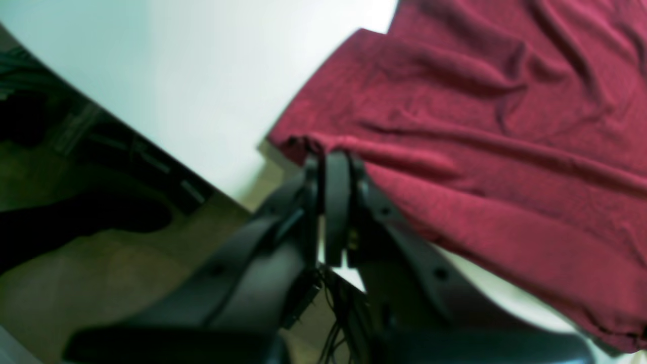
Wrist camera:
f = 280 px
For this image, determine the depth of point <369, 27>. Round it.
Roughly 19 centimetres.

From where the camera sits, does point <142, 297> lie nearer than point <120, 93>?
No.

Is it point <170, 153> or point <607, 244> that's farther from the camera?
Point <607, 244>.

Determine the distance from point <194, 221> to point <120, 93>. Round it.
Roughly 86 centimetres.

